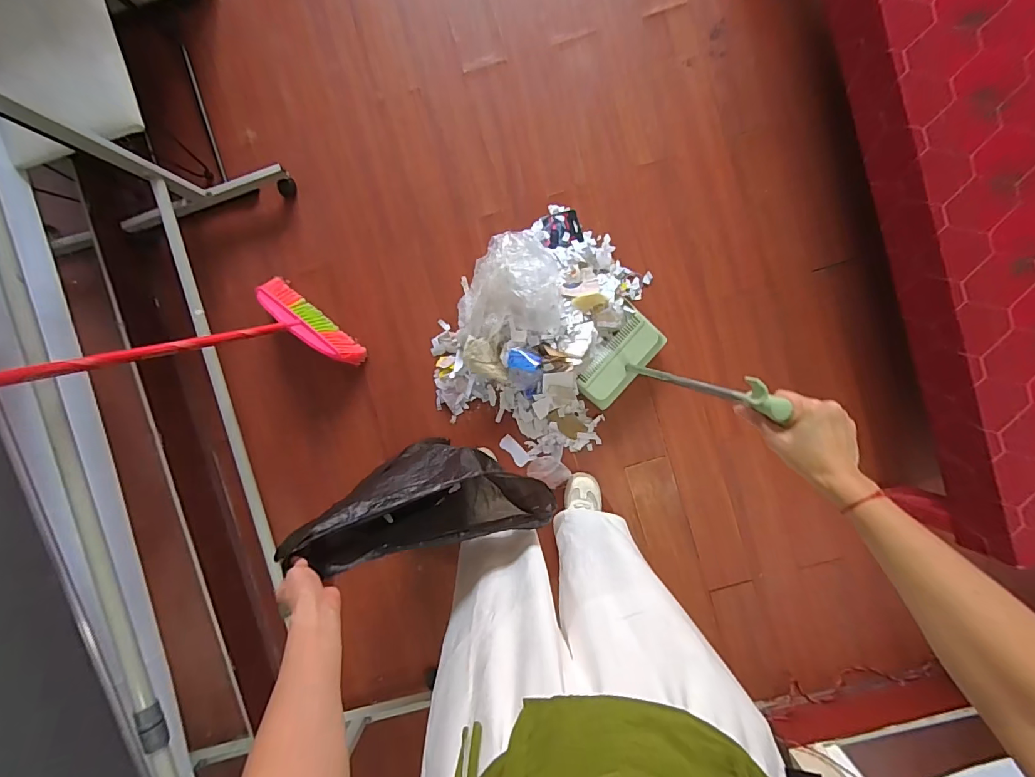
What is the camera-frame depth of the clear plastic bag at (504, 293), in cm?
117.2
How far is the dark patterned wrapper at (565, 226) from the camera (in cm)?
122.3
